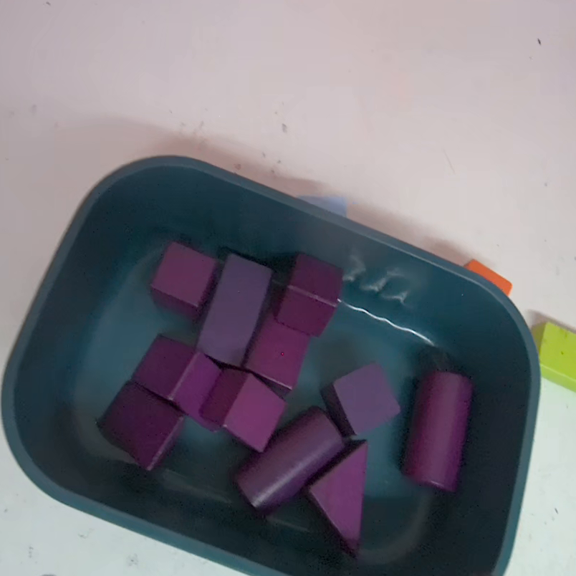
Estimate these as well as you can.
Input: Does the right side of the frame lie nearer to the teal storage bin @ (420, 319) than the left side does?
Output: yes
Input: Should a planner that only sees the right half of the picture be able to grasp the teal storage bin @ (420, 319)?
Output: yes
